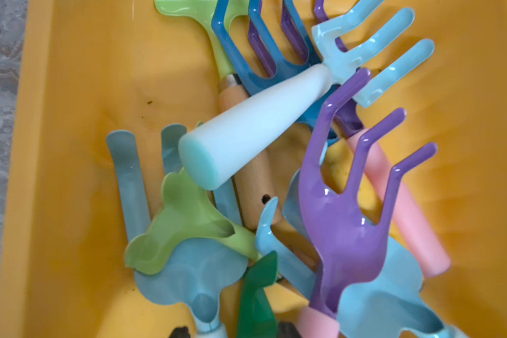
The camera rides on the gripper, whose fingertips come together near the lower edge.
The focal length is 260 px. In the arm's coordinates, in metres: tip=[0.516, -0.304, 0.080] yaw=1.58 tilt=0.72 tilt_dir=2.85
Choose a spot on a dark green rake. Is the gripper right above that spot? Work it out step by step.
Dark green rake: pixel (253, 331)
Where the gripper would land: (217, 314)
Offset right in the image ≈ 0.018 m
Offset up in the image ≈ -0.008 m
Image right, in the arm's axes = (cos(yaw), sin(yaw)) = (cos(1.58), sin(1.58)) = (-0.009, 1.000)
Image up, in the arm's axes = (-sin(yaw), cos(yaw)) = (-1.000, -0.009)
Move = offset right × image right + offset up × image up = 0.018 × (-0.009, 1.000) + (-0.008) × (-1.000, -0.009) = (0.008, 0.018) m
New position = tip + move = (0.516, -0.304) + (0.008, 0.018) = (0.524, -0.286) m
Length of the move = √(0.008² + 0.018²) = 0.01970 m
Lined up (within 0.02 m)? 0.01970 < 0.02, so yes
